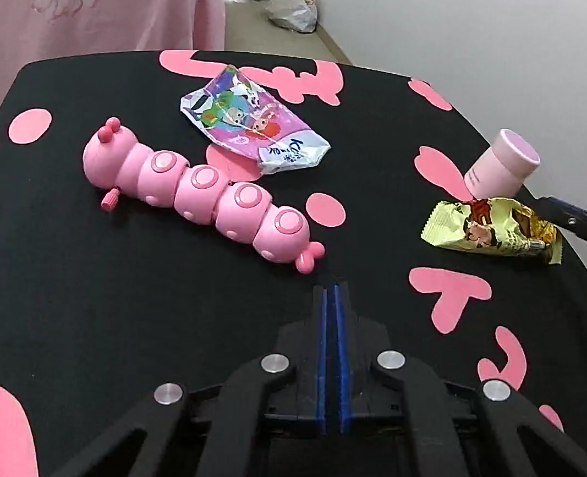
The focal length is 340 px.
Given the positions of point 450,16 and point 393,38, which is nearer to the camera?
point 450,16

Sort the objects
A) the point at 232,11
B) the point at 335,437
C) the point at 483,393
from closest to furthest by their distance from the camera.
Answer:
the point at 483,393 → the point at 335,437 → the point at 232,11

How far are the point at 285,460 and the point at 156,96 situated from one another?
0.856 ft

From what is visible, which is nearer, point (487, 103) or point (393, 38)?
point (487, 103)

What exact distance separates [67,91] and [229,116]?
5.86 inches

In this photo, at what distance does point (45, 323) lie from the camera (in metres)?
0.123

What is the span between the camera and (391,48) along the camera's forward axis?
3.477 ft

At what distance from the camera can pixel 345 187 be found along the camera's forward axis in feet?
0.779

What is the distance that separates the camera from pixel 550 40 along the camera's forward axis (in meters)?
0.488

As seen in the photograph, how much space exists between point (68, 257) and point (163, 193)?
0.063m

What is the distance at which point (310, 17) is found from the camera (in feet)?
4.928

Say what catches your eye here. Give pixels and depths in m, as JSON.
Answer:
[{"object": "purple snack wrapper", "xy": [253, 127], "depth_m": 0.226}]

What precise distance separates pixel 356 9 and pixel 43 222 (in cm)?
152.1

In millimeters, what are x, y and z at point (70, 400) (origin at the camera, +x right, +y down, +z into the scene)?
(-96, 70, 108)

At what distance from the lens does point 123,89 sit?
0.234 metres

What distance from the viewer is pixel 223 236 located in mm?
182

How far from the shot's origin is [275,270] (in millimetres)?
180

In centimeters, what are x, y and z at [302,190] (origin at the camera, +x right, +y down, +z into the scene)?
(0.6, -3.2, 22.2)
